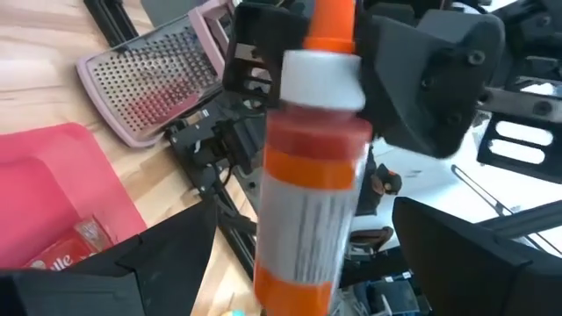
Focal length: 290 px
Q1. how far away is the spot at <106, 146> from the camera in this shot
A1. The spot at <106, 146> sits about 414mm away.

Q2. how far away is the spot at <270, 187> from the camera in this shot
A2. The spot at <270, 187> sits about 94mm away.

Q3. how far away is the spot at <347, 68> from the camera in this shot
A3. The spot at <347, 68> sits about 83mm away.

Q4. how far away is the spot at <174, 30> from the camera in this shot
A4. The spot at <174, 30> sits about 400mm away.

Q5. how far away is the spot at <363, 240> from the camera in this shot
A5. The spot at <363, 240> sits about 4474mm away.

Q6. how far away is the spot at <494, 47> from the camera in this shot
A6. The spot at <494, 47> sits about 110mm away.

